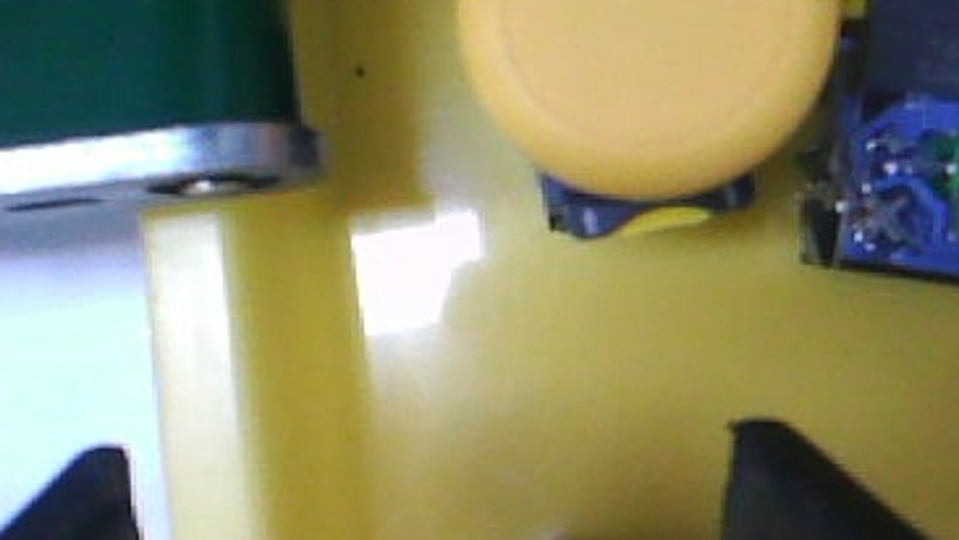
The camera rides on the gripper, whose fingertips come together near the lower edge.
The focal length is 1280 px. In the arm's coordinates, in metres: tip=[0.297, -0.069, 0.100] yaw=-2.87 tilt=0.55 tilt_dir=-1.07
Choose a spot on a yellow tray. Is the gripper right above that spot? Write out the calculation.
Yellow tray: at (415, 384)
Going straight down, the gripper lands at: (517, 481)
Gap right in the picture ≈ -0.016 m
Gap up in the picture ≈ 0.015 m
Picture right, in the arm's axes = (cos(yaw), sin(yaw)) = (cos(-2.87), sin(-2.87)) = (-0.963, -0.268)
Picture up, in the arm's axes = (-sin(yaw), cos(yaw)) = (0.268, -0.963)
Move = gap right · picture right + gap up · picture up = -0.016 · (-0.963, -0.268) + 0.015 · (0.268, -0.963) = (0.019, -0.010) m
Target = tip + move = (0.297, -0.069) + (0.019, -0.010) = (0.316, -0.079) m
Length of the move = √(0.019² + (-0.010)²) = 0.021 m
Lined up (within 0.02 m)? 0.021 ≥ 0.02, so no
